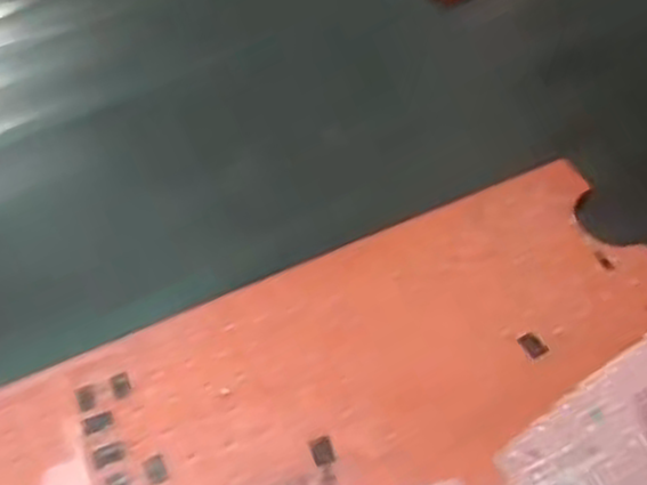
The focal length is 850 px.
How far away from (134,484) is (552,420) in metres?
0.209

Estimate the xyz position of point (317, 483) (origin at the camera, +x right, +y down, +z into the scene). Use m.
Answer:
(-0.001, 0.114, 0.432)

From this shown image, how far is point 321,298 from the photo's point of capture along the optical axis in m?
0.497

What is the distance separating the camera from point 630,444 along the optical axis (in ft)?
1.398

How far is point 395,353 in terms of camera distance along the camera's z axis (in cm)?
47.3

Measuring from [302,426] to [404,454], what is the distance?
0.176 ft

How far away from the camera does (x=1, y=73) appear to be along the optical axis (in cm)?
75.2

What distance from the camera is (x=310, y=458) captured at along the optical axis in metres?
0.439

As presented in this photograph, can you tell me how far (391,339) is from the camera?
0.478m

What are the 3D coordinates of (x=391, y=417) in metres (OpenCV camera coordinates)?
(0.037, 0.087, 0.450)

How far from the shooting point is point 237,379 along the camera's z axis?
470 millimetres

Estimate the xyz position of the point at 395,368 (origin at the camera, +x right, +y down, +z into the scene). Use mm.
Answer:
(40, 65, 467)

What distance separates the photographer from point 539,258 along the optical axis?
499 millimetres

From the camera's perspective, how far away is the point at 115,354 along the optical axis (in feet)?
1.607
